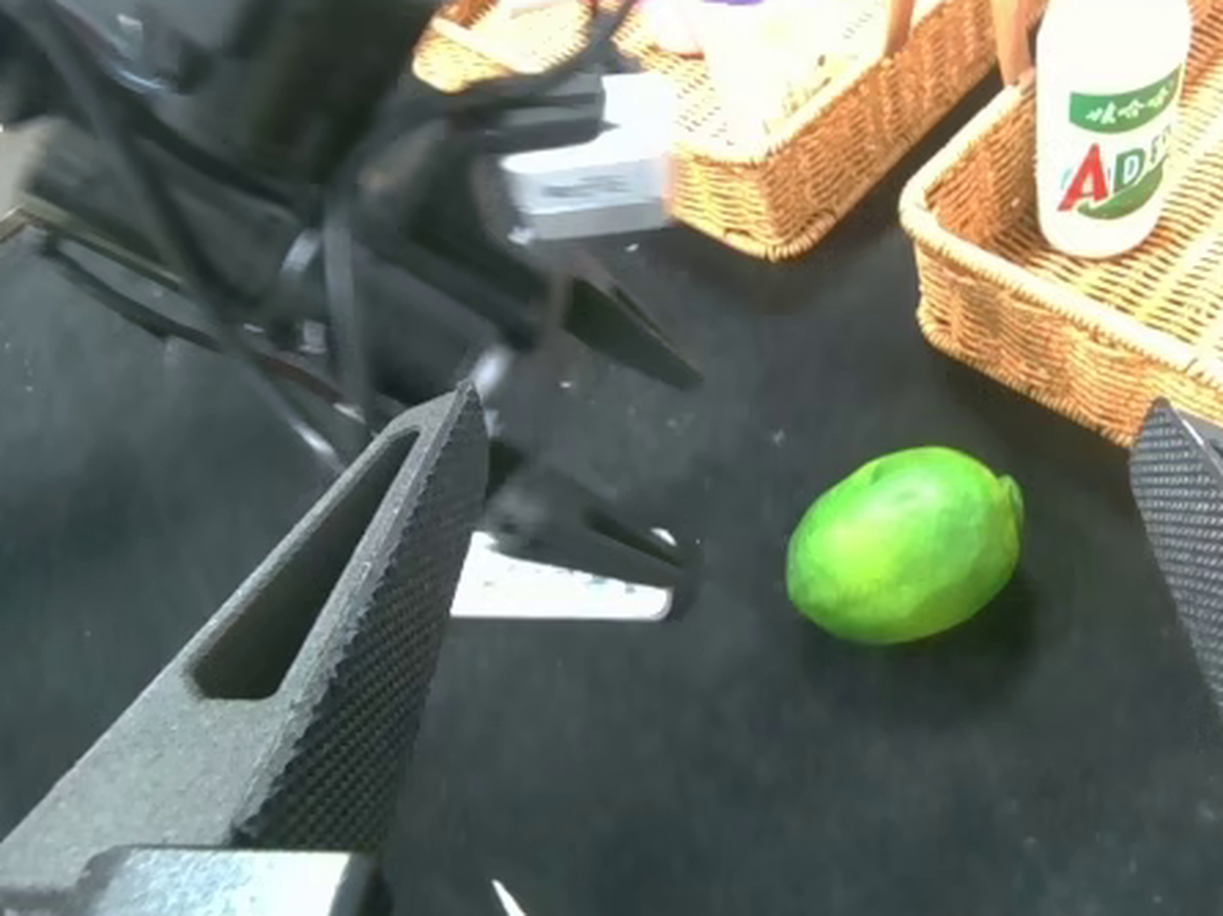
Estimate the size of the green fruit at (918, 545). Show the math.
Physical span: about 7.6 cm
Edge pixels: (791, 545), (1018, 545)
Apparent span = 1018 - 791 = 227 px
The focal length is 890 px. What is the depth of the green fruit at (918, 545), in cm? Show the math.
Distance from the camera = focal length * physical span / apparent span = 890 * 7.6 / 227 = 29.8 cm
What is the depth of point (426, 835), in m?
0.339
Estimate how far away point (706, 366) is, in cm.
42.7
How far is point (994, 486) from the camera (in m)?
0.294
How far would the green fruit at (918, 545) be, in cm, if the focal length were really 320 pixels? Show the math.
Distance from the camera = focal length * physical span / apparent span = 320 * 7.6 / 227 = 10.7 cm
